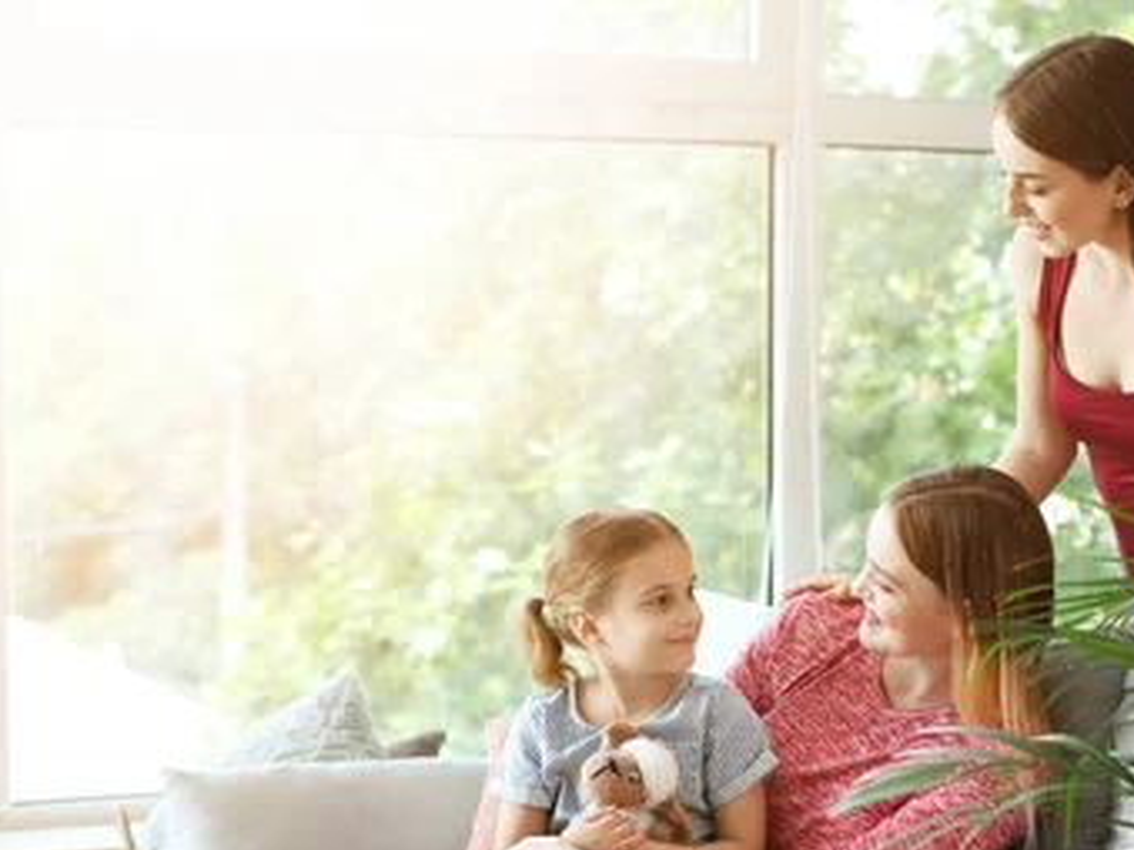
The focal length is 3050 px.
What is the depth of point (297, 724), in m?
4.07
